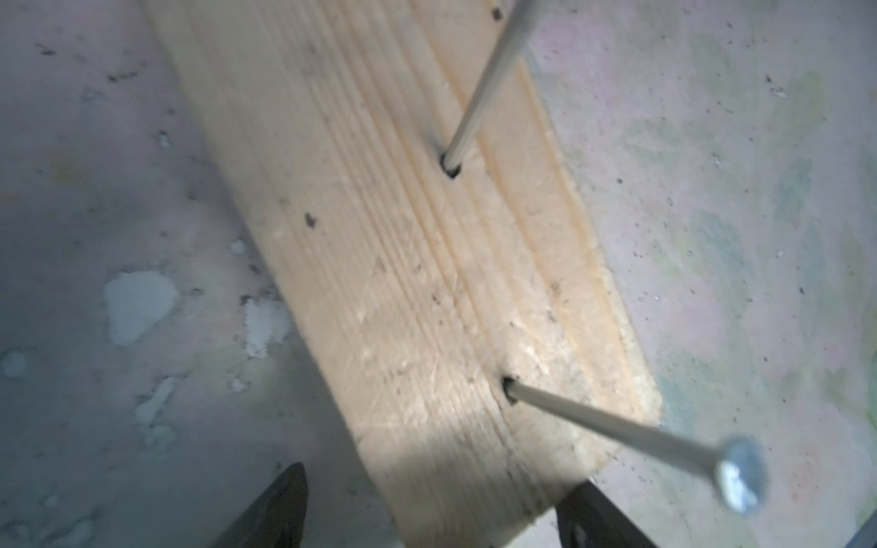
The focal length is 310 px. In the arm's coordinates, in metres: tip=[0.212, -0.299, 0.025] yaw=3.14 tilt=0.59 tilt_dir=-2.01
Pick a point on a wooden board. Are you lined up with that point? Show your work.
Wooden board: pixel (404, 237)
Spot straight below the gripper: (428, 467)
Offset right in the image ≈ -0.011 m
Offset up in the image ≈ 0.062 m
Image right, in the arm's axes = (cos(yaw), sin(yaw)) = (cos(3.14), sin(3.14)) = (-1.000, 0.002)
Image up, in the arm's axes = (-sin(yaw), cos(yaw)) = (-0.002, -1.000)
Move = offset right · image right + offset up · image up = -0.011 · (-1.000, 0.002) + 0.062 · (-0.002, -1.000) = (0.011, -0.062) m
Goal = tip + move = (0.212, -0.299) + (0.011, -0.062) = (0.223, -0.361) m
Distance to move = √(0.011² + (-0.062)²) = 0.063 m
Lined up (within 0.02 m)? 0.063 ≥ 0.02, so no
